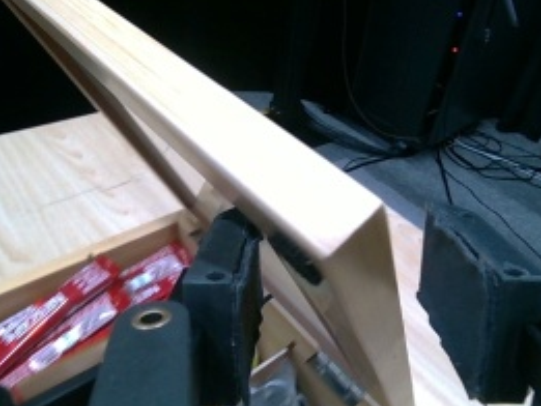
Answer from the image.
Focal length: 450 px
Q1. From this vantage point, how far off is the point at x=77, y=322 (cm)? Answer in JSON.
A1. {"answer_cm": 29}

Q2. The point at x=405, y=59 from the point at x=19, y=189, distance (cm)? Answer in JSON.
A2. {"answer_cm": 134}

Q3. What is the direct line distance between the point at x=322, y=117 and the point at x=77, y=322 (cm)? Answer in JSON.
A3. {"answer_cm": 165}

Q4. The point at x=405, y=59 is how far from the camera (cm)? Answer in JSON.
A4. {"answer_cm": 150}

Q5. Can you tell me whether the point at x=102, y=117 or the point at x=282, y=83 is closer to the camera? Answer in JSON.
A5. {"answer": "point at x=102, y=117"}

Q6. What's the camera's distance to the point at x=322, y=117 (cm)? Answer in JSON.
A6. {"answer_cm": 185}

